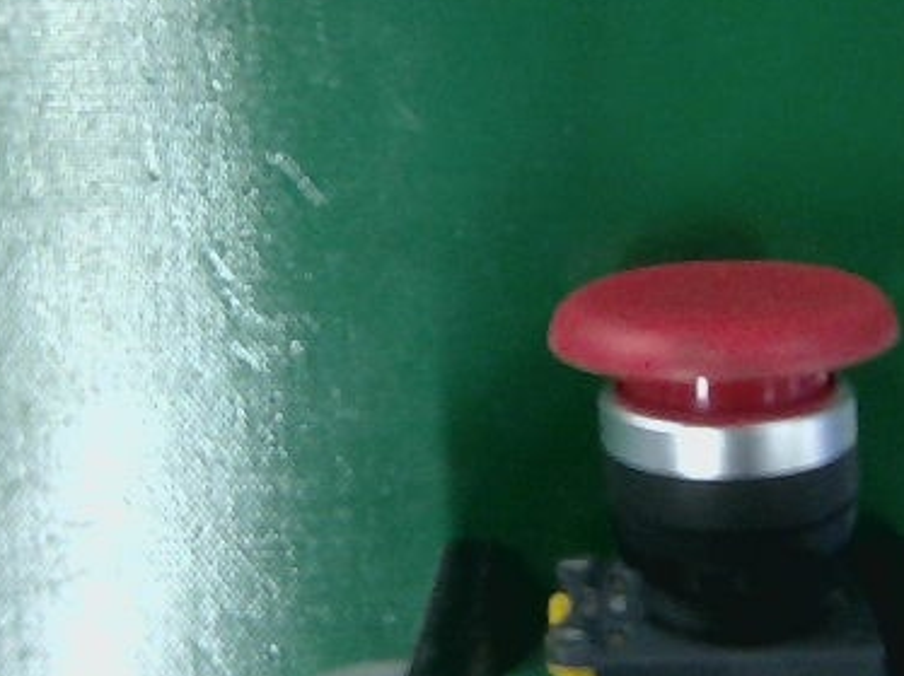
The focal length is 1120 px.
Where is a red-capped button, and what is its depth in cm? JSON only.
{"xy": [719, 341], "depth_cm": 12.9}
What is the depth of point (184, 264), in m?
0.15
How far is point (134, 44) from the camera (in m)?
0.15
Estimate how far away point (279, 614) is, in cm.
15.5
